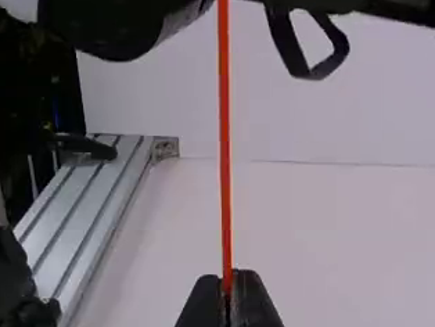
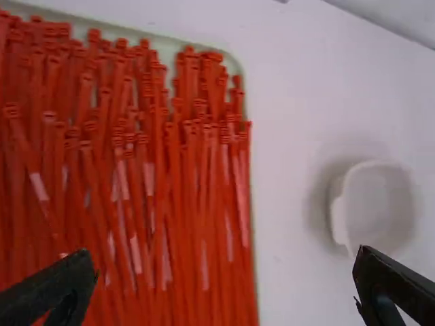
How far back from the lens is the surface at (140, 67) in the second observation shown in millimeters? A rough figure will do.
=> Around 247 millimeters.
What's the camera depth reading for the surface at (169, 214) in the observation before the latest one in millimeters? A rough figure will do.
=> 761 millimeters, roughly.
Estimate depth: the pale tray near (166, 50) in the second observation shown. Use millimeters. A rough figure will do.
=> It's 266 millimeters away.
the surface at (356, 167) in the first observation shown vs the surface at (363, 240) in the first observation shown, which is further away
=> It would be the surface at (356, 167) in the first observation shown.
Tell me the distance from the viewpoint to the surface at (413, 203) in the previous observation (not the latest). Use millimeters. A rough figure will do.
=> About 770 millimeters.
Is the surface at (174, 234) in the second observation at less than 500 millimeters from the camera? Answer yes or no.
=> yes
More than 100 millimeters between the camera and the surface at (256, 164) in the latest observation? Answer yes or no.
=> yes
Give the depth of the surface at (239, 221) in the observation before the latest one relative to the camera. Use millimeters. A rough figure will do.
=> 744 millimeters.
